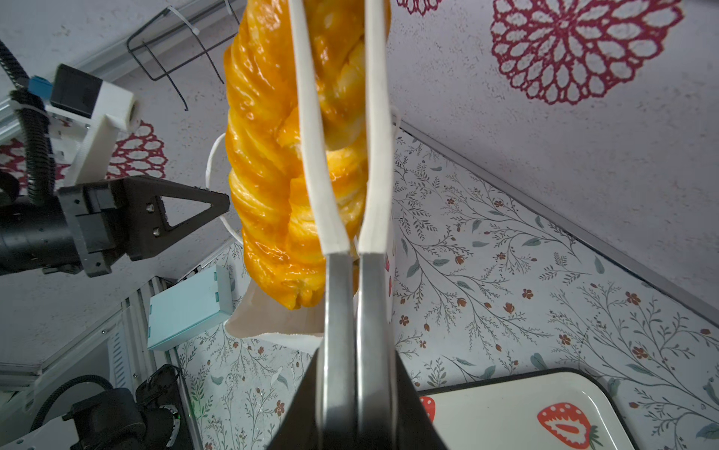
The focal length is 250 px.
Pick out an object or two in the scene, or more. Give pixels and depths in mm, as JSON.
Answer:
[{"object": "long braided golden-orange toy loaf", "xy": [264, 156], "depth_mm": 127}]

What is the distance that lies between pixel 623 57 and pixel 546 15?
10.6 centimetres

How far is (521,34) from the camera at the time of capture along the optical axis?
0.376m

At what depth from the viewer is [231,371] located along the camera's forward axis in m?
0.466

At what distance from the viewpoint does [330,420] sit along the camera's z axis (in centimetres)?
6.0

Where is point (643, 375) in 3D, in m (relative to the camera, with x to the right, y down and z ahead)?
(0.398, 0.203, 0.348)

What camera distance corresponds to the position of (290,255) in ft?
0.491

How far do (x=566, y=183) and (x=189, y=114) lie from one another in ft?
2.343

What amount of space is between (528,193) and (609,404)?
347 mm

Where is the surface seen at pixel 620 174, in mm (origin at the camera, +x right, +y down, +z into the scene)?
(406, -64, 386)

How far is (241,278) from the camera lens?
56.1 centimetres

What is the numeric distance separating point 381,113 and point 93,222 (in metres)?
0.230

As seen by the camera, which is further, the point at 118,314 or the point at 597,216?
the point at 118,314

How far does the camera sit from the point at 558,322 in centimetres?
39.9

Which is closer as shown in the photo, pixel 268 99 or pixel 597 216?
pixel 268 99

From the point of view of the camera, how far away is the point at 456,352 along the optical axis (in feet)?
1.332

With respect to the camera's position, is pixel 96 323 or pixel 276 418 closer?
pixel 276 418

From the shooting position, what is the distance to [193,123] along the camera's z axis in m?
0.488
